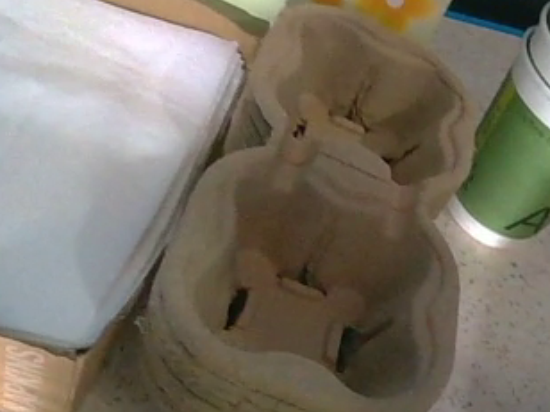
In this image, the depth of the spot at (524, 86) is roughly 13 in.
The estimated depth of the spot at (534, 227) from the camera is 15 in.
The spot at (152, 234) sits 11 in from the camera.
